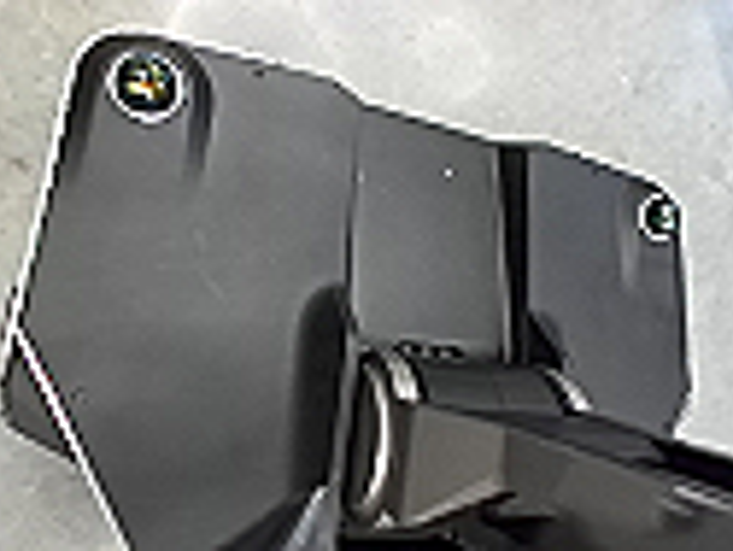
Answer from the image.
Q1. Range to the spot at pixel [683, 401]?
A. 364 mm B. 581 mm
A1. B

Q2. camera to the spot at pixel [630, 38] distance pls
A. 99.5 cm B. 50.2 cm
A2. A

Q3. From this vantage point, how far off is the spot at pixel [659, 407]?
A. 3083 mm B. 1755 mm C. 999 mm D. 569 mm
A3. D

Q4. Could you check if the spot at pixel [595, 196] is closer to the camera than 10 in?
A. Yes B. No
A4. B

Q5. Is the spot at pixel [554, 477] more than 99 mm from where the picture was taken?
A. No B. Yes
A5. B

